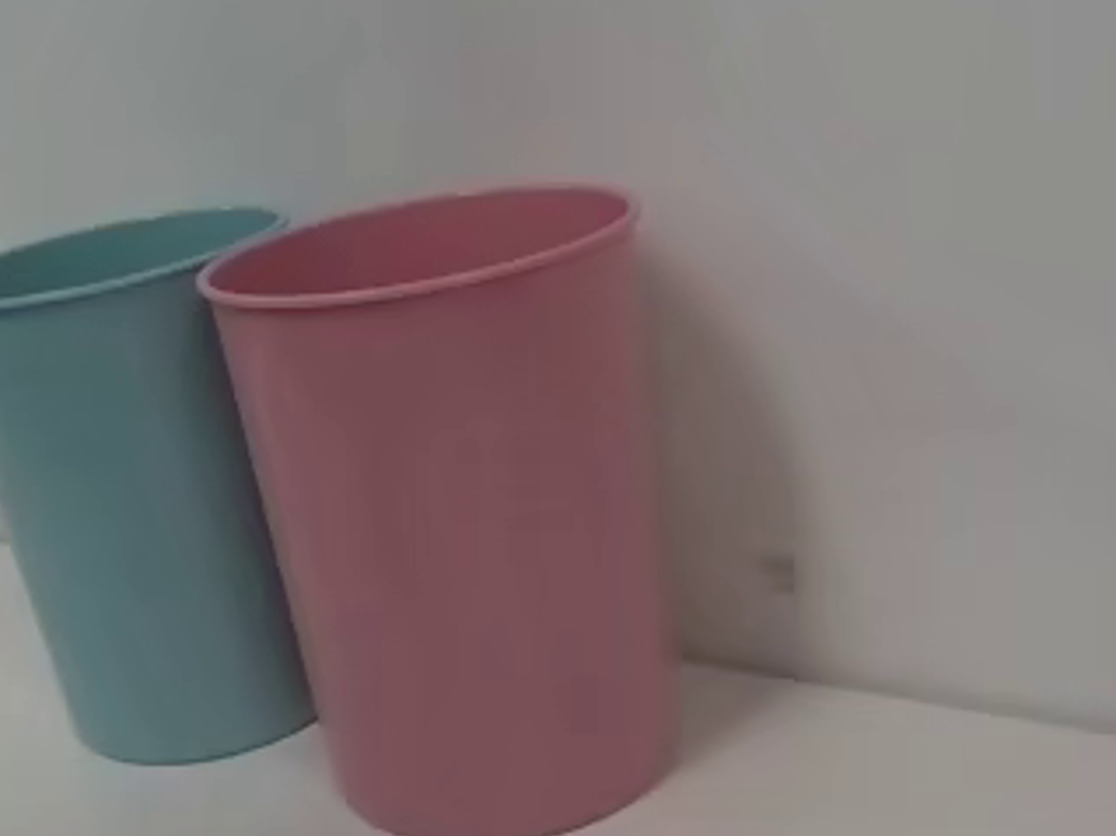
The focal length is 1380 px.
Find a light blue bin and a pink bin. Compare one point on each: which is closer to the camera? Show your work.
Light blue bin: at (103, 407), depth ≈ 56.0 cm
Pink bin: at (453, 452), depth ≈ 46.9 cm
Comparison: 46.9 < 56.0
Closer: pink bin
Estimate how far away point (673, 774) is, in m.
0.561
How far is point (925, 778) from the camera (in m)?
0.529
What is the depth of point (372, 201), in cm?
63.9
